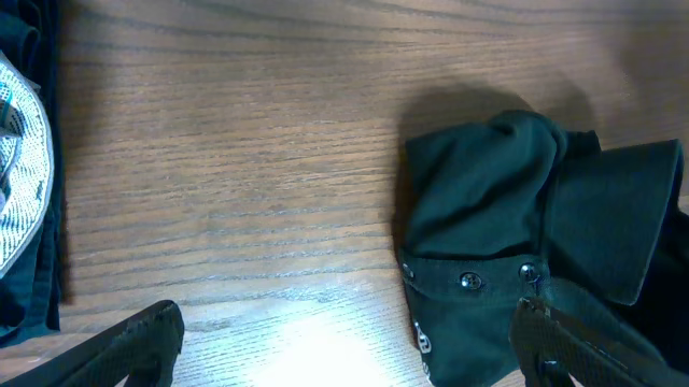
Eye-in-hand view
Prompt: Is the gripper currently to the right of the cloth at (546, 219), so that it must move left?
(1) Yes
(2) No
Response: 2

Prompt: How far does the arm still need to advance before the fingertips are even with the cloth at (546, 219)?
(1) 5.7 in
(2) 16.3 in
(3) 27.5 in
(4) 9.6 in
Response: 1

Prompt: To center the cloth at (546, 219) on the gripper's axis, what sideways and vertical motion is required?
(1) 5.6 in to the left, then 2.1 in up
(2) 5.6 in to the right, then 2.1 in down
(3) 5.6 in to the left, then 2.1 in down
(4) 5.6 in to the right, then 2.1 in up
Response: 2

